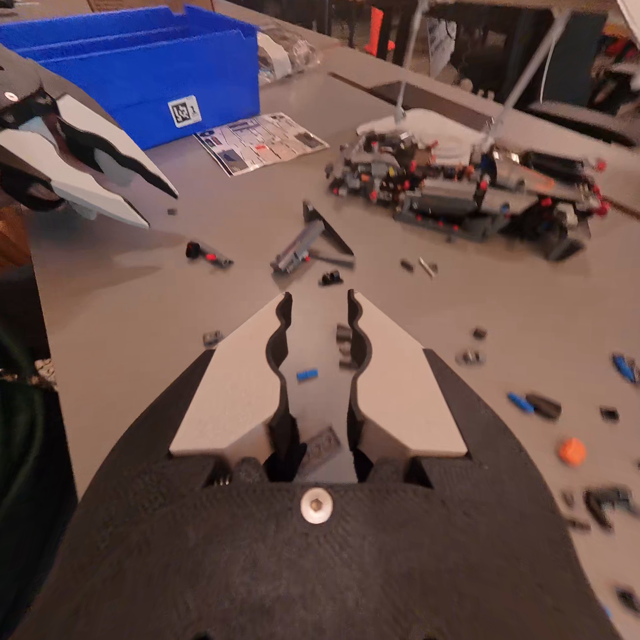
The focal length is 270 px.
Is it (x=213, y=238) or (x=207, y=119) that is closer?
(x=213, y=238)

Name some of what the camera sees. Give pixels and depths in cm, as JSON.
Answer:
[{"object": "dark grey studded plate", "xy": [320, 446], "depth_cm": 17.3}, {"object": "blue pin", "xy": [307, 375], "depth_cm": 19.8}]

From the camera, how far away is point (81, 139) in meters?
0.229

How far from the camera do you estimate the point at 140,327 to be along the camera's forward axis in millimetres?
222

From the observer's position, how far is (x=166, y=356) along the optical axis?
20.9 cm

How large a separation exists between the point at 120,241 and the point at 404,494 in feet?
1.112

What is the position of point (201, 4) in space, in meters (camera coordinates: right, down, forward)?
(-0.296, -0.787, 0.670)

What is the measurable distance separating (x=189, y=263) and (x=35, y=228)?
0.598ft

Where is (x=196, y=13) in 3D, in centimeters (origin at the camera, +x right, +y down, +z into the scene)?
(-20.4, -50.7, 44.4)

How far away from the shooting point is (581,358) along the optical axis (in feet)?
0.707

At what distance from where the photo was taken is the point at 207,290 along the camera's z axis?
0.246 meters

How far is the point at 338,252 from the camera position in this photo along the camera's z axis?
279mm

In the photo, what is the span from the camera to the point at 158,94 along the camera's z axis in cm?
35.1

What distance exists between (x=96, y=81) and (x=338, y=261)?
0.347 metres

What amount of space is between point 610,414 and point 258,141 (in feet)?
1.640

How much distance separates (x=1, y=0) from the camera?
80.5 centimetres

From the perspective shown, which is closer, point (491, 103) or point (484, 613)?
point (484, 613)
